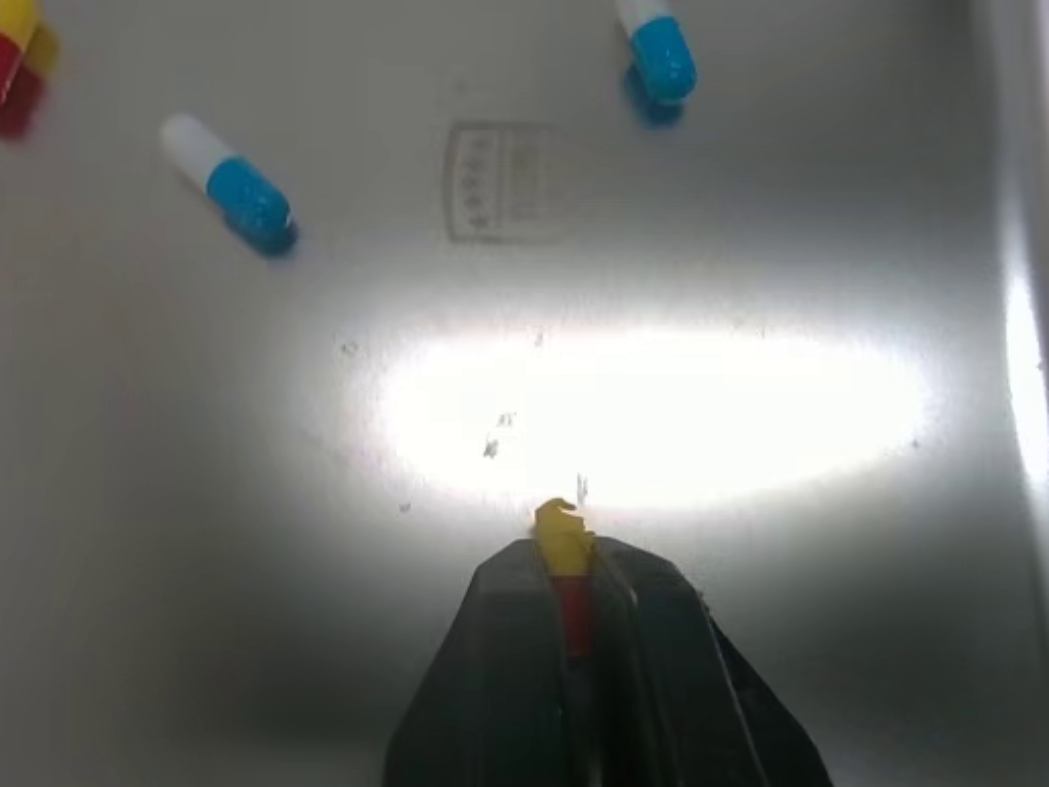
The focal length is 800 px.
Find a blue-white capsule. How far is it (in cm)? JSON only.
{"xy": [257, 212], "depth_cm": 10.7}
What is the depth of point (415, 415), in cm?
11.2
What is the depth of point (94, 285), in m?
0.12
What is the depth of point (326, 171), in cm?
12.1
